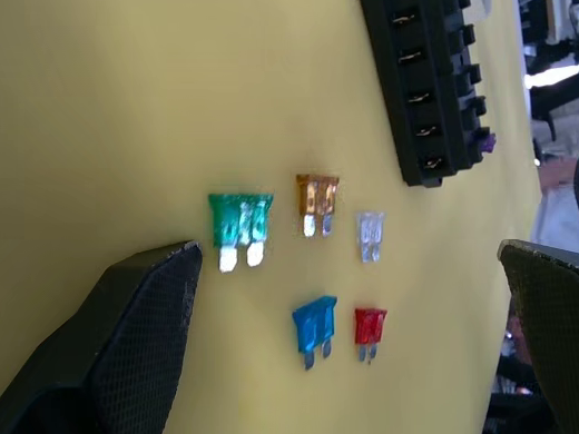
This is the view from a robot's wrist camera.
Q: Depth reading at pixel [300, 95]?
A: 14.2 centimeters.
Q: the depth at pixel [47, 33]?
A: 7.9 centimeters.
Q: depth from camera for pixel [192, 95]
A: 10.5 centimeters.
Q: How far away does pixel [516, 268] sit from the point where this was shot?
A: 9.2 centimeters.
Q: Which is at less depth: pixel [172, 5] or pixel [36, 240]?
A: Pixel [36, 240].
Q: Distance of pixel [36, 240] relative to pixel [300, 95]?
A: 9.2 centimeters.
Q: What depth would a depth sensor at the camera report for pixel [110, 190]?
A: 8.7 centimeters.
